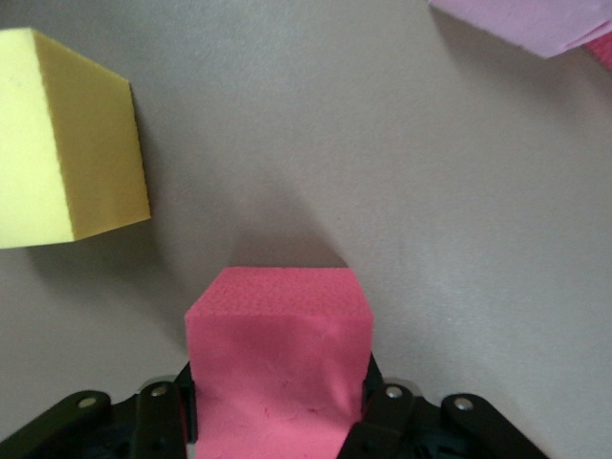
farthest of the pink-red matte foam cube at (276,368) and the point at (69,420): the pink-red matte foam cube at (276,368)
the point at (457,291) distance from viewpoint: 180 millimeters
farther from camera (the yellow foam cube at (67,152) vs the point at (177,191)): the point at (177,191)
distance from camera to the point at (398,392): 113 millimeters
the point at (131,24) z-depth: 157 millimeters
